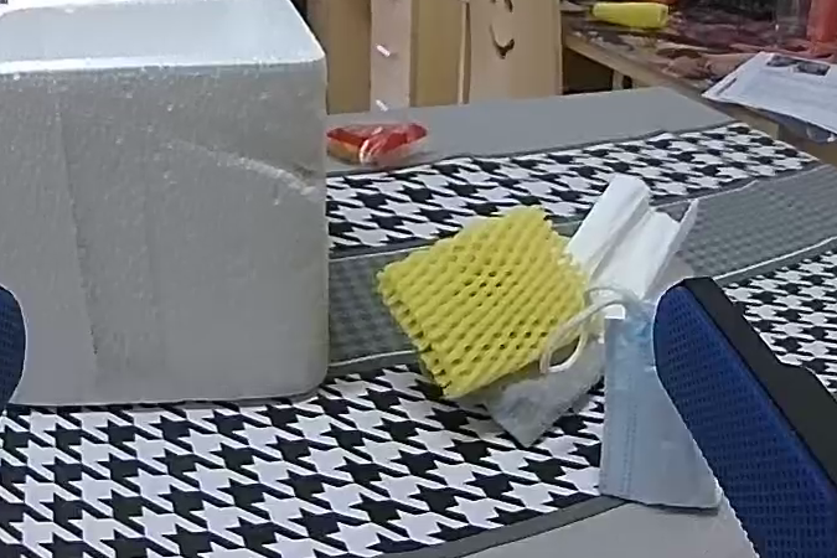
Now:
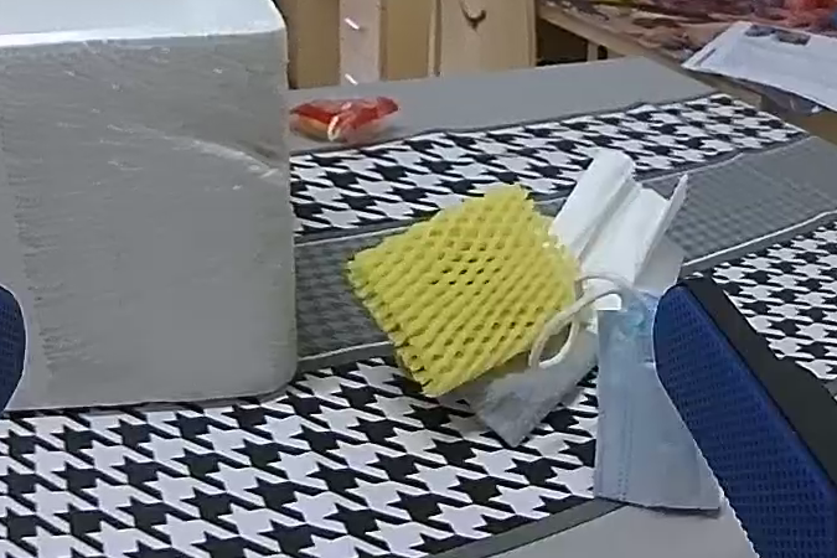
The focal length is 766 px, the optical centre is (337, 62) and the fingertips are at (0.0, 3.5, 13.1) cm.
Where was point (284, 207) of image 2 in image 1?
[320, 222]
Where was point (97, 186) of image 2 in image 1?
[148, 197]
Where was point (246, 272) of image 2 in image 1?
[282, 281]
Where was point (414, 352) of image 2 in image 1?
[437, 357]
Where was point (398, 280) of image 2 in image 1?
[423, 291]
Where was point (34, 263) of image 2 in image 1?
[86, 264]
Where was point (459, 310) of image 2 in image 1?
[478, 319]
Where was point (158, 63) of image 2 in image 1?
[208, 88]
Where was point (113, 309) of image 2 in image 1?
[158, 312]
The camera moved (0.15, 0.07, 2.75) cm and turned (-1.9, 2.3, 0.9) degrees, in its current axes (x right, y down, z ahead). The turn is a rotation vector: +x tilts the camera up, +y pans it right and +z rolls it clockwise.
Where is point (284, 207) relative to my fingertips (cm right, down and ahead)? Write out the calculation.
In image 1: (320, 222)
Lens distortion: too large to triangulate
Estimated depth ≈ 28.3 cm
Right of the camera = (x - centre x) · depth / focal length = (284 - 337) · 28.3 / 766 = -2.0 cm
Down from the camera = (y - centre y) · depth / focal length = (207 - 62) · 28.3 / 766 = 5.4 cm
Offset = (right, down, depth) - fingertips = (-2.0, 5.4, 28.3) - (0.0, 3.5, 13.1) = (-2.0, 1.9, 15.2) cm
Between the fingers? no
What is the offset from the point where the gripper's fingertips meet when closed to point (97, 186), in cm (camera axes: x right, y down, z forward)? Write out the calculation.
In image 1: (148, 197)
Lens distortion: too large to triangulate
Estimated depth ≈ 26.2 cm
Right of the camera ≈ -8.6 cm
Down from the camera ≈ 4.4 cm
Offset = (right, down, depth) - fingertips = (-8.6, 4.4, 26.2) - (0.0, 3.5, 13.1) = (-8.6, 0.9, 13.1) cm
Between the fingers? no
